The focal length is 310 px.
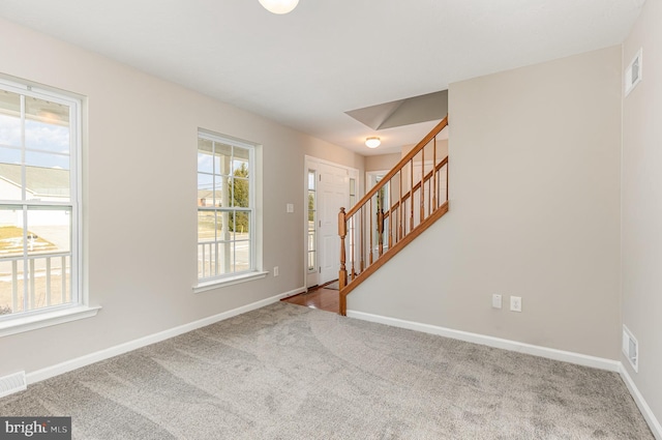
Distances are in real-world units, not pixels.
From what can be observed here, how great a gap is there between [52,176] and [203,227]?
130 centimetres

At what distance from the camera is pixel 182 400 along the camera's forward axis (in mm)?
1926

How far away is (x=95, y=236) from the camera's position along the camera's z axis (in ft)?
7.97

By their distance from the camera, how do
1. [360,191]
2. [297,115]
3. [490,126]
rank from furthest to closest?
[360,191], [297,115], [490,126]

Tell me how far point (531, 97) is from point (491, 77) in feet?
1.24

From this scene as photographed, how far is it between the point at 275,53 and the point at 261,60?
0.17 m

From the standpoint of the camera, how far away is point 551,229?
2.50 meters

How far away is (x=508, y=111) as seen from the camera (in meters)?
2.67

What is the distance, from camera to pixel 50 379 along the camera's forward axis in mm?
2152

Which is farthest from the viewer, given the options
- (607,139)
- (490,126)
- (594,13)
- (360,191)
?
(360,191)

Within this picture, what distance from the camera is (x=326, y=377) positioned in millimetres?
2199

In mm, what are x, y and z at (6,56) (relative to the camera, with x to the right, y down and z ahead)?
(-2084, -1050, 2010)

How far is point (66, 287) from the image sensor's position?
2.38 meters

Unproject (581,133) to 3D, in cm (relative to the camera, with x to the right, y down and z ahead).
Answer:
(192, -66, 239)

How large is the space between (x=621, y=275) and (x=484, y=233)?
3.09ft

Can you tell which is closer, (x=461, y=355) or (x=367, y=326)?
(x=461, y=355)

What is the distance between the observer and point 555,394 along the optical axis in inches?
78.1

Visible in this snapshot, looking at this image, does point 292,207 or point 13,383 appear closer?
point 13,383

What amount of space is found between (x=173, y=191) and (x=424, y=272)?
2549 mm

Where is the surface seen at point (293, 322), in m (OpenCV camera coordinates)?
(-0.40, 1.09, 3.32)

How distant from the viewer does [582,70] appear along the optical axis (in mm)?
2391

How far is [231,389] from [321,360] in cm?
71

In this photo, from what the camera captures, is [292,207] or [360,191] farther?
[360,191]
